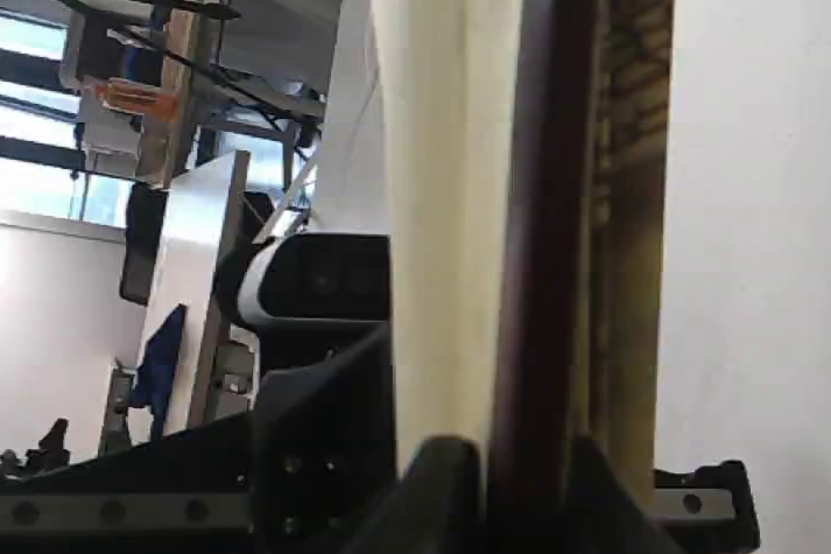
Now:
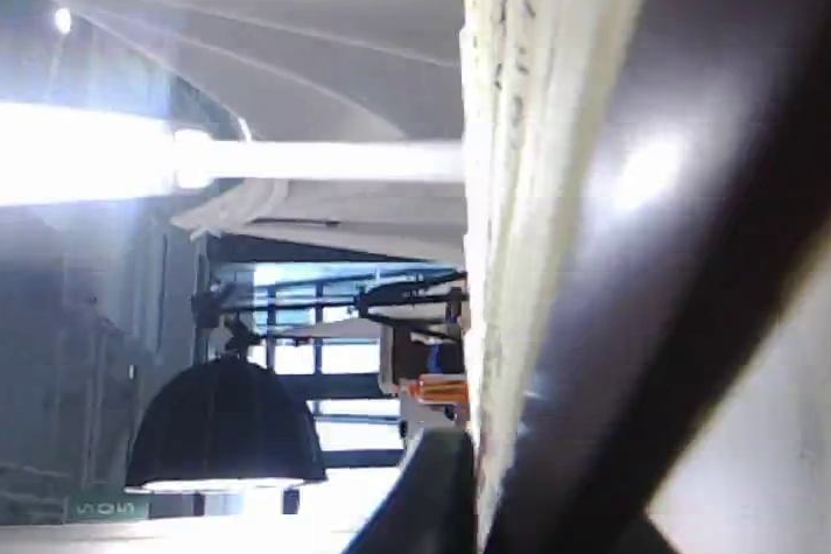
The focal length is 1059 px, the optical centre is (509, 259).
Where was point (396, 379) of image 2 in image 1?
[81, 75]
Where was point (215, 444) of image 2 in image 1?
out of view
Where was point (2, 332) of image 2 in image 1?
out of view
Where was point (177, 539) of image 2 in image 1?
out of view
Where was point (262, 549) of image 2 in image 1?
out of view
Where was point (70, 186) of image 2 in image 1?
out of view
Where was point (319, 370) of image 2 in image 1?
out of view
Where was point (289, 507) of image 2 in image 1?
out of view
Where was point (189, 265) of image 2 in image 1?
out of view
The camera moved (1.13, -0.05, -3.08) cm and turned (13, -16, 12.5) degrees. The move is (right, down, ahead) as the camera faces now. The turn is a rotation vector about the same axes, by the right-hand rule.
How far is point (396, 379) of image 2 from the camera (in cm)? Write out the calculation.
In image 1: (81, 75)
Lens distortion: small
Corrected for the turn = (81, 75) rotated by (-13, 16, -12.5) degrees = (396, 380)
Parallax in y = 380 − 379 = 1 px, too small to triangulate
Depth ≈ 365.3 cm
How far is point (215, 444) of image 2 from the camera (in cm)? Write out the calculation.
In image 1: out of view, so can't triangulate
Depth ≈ 380.7 cm
